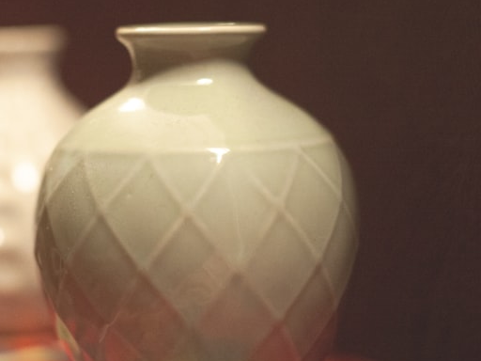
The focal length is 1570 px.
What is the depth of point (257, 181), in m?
0.45
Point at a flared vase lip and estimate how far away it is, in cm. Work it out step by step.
Position in the image: (193, 28)
Edges: (116, 30), (264, 26)
Size in the image = √((264 - 116)² + (30 - 26)²) = 148 px
Actual size ≈ 4.5 cm
Depth = focal length × actual size / size in the image = 1570 × 4.5 / 148 = 47.7 cm
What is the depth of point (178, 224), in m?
0.45
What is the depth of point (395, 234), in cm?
52.2
